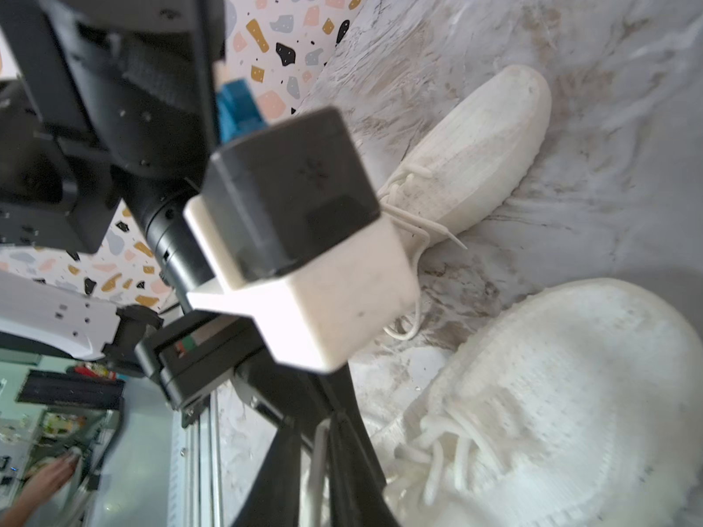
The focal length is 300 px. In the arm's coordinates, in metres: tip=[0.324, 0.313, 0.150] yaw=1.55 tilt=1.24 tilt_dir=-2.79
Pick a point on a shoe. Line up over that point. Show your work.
Shoe: pixel (466, 165)
Where the gripper would land: (438, 448)
Gap right in the picture ≈ 0.053 m
Gap up in the picture ≈ 0.153 m
Picture right, in the arm's axes = (cos(yaw), sin(yaw)) = (cos(1.55), sin(1.55)) = (0.021, 1.000)
Picture up, in the arm's axes = (-sin(yaw), cos(yaw)) = (-1.000, 0.021)
Move = gap right × picture right + gap up × picture up = 0.053 × (0.021, 1.000) + 0.153 × (-1.000, 0.021) = (-0.152, 0.056) m
Goal = tip + move = (0.324, 0.313) + (-0.152, 0.056) = (0.172, 0.369) m
Length of the move = √((-0.152)² + 0.056²) = 0.162 m
Lined up to begin with (within 0.02 m)? 0.162 ≥ 0.02, so no
